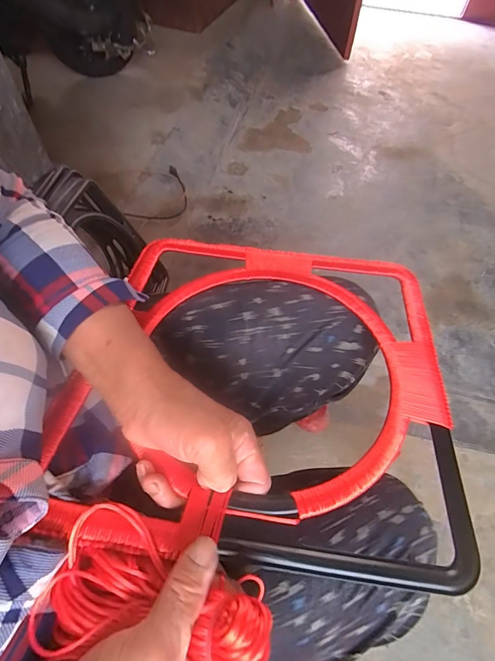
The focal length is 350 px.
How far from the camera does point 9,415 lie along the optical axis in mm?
216

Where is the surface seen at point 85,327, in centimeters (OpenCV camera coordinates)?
(-12.5, -0.2, 27.3)

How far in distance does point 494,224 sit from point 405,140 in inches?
26.38

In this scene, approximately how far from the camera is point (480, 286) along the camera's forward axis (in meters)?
1.043

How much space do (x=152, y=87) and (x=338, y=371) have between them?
1.708 m

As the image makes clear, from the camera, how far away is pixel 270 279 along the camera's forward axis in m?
0.407

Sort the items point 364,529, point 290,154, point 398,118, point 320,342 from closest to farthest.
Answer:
point 364,529
point 320,342
point 290,154
point 398,118

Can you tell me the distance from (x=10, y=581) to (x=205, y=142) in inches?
58.52

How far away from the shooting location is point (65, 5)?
1284 mm

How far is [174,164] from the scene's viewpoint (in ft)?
4.162

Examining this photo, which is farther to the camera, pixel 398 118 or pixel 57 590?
pixel 398 118

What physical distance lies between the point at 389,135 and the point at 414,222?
2.245 ft

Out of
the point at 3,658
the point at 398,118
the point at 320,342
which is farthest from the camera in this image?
the point at 398,118

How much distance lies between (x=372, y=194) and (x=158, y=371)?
1.266 meters

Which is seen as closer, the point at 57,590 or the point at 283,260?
the point at 57,590

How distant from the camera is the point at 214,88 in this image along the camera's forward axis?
1612 mm

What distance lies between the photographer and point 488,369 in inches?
34.97

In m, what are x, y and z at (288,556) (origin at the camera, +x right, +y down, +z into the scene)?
(0.028, 0.151, 0.234)

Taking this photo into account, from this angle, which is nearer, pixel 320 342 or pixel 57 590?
pixel 57 590

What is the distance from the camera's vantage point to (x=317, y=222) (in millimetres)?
1257

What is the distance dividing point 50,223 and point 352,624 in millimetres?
418

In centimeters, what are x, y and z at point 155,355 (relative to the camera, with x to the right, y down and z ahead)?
(-7.1, 1.9, 27.3)

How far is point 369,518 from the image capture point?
0.316 metres
